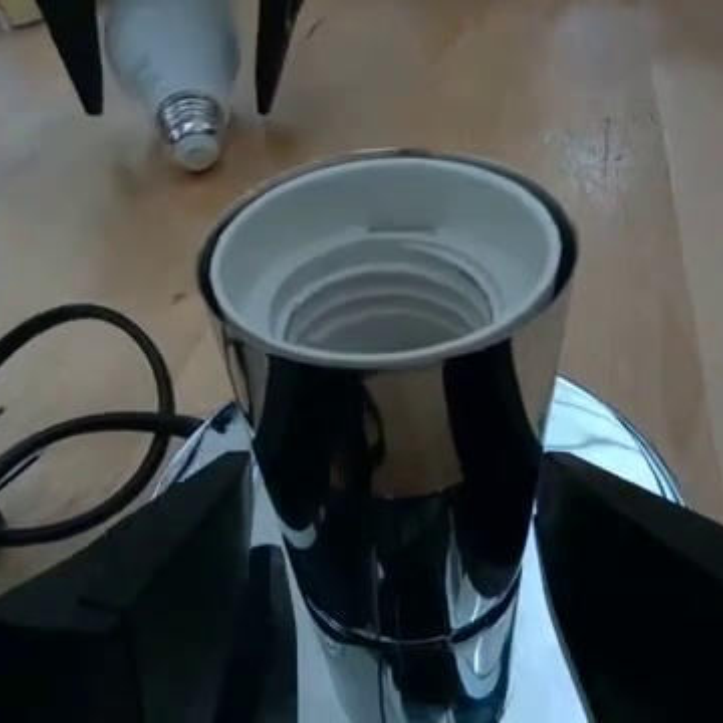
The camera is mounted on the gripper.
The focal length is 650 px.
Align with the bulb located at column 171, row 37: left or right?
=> left
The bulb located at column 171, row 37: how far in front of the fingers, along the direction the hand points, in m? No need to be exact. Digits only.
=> 0.20
